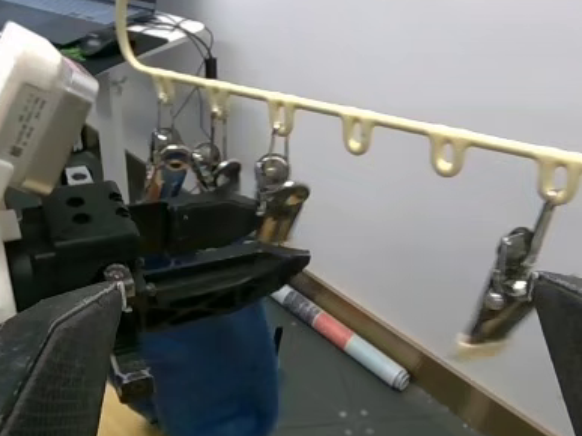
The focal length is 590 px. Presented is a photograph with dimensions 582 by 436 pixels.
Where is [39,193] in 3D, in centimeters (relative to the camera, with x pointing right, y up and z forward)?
(-7.5, 0.7, 17.3)

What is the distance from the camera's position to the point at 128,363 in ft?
0.605

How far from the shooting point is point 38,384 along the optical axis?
6.8cm

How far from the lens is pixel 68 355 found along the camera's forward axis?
78 millimetres

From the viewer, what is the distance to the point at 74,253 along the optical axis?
0.593 ft

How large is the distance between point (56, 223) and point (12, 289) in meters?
0.024

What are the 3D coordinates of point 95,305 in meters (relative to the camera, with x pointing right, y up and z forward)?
(-0.030, -0.014, 0.090)

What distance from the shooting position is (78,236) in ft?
0.598

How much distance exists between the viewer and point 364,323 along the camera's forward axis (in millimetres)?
1315

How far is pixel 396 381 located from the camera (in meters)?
1.233

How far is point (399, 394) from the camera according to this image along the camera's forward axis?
1251 mm

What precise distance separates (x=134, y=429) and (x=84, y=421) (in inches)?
13.42

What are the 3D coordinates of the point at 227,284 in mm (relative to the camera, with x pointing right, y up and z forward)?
(-23, -24, 213)

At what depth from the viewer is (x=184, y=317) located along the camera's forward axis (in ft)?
0.674

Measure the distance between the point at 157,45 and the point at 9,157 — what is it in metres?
0.974
